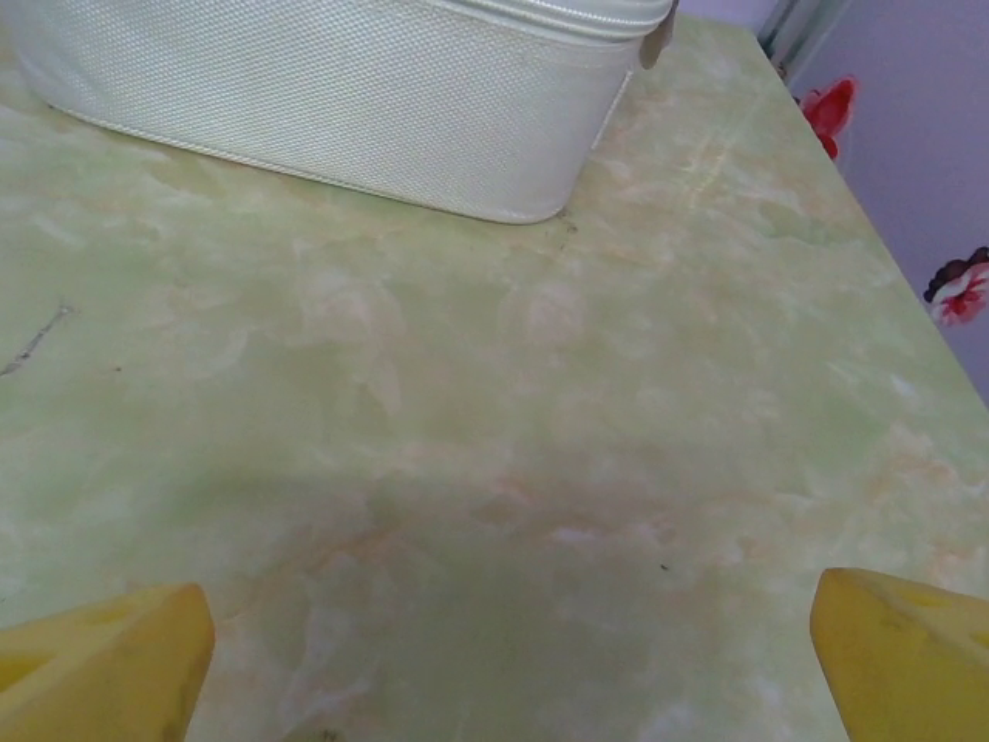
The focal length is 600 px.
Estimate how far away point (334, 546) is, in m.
0.16
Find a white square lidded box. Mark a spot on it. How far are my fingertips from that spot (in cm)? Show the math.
Where the fingertips would meet: pixel (510, 607), depth ~ 9.3 cm
White square lidded box: pixel (342, 95), depth ~ 19.7 cm
Forward = object depth - fingertip depth = 19.7 - 9.3 = 10.4 cm
Right of the fingertips ~ -5.3 cm
Down from the fingertips ~ -12.8 cm
Total distance = sqrt(forward**2 + right**2 + down**2) = sqrt(10.4**2 + (-5.3)**2 + (-12.8)**2) = 17.3 cm
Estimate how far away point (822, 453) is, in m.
0.22
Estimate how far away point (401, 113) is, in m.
0.20
